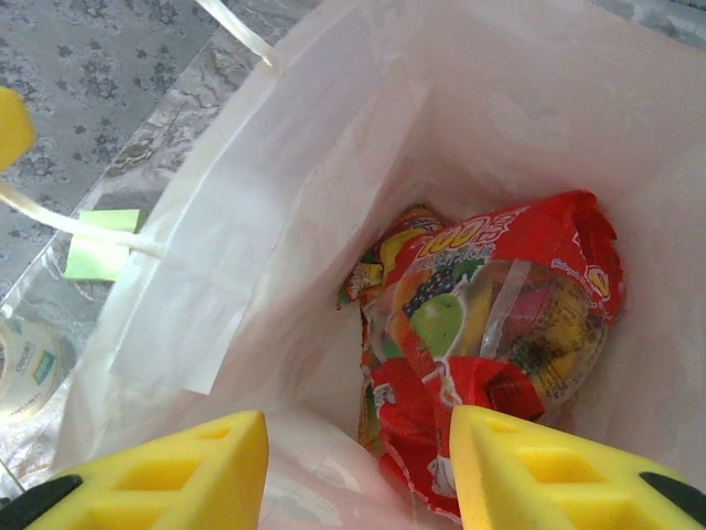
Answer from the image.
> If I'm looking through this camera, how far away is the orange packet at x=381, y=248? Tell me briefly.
The orange packet at x=381, y=248 lies at roughly 32.5 cm from the camera.
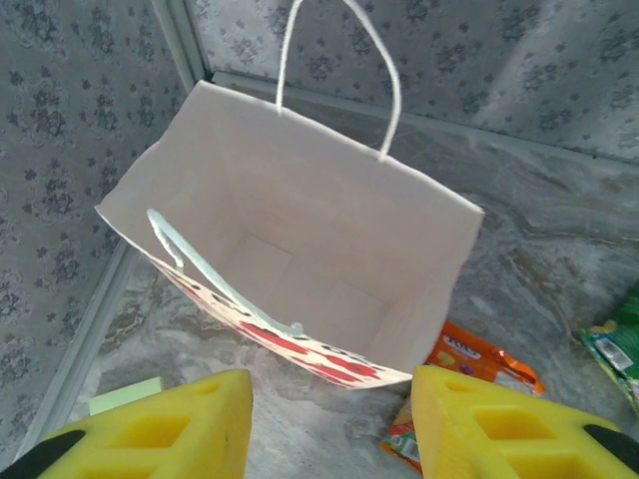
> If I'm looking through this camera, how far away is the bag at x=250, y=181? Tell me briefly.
The bag at x=250, y=181 lies at roughly 35.9 cm from the camera.
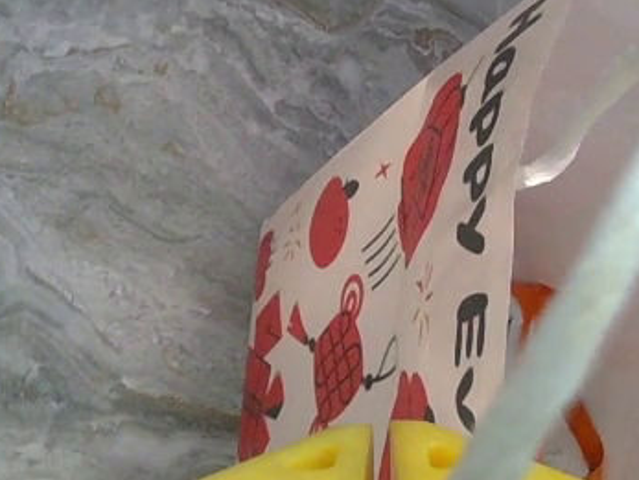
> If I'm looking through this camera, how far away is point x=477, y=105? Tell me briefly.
Point x=477, y=105 lies at roughly 16.9 cm from the camera.
